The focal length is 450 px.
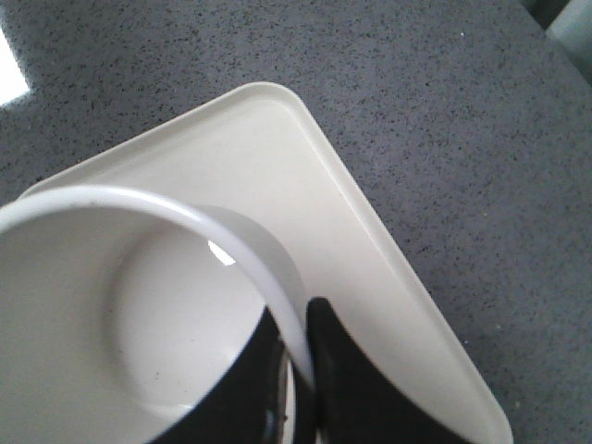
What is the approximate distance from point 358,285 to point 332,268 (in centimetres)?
2.1

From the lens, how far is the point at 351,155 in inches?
13.32

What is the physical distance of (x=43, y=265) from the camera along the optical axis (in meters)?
0.14

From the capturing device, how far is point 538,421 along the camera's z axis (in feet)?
0.95

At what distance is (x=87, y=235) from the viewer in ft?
0.46

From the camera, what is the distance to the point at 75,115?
340 mm

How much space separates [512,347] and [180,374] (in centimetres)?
23.0

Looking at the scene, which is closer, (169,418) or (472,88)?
(169,418)

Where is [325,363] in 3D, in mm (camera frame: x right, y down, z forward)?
(6, 28, 84)

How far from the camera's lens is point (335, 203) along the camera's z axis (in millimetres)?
323

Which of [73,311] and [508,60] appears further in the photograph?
[508,60]

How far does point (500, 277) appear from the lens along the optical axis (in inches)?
12.43

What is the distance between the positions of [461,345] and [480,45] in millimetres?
237

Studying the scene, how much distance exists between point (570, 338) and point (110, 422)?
289 millimetres

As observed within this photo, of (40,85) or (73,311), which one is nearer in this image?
(73,311)

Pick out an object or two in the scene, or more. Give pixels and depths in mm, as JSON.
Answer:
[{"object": "plate", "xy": [370, 277], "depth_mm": 309}, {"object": "mug", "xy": [111, 305], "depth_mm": 171}]

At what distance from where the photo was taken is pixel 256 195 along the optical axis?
0.32m

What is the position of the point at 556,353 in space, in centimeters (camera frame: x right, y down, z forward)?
(17.3, 9.4, 30.2)
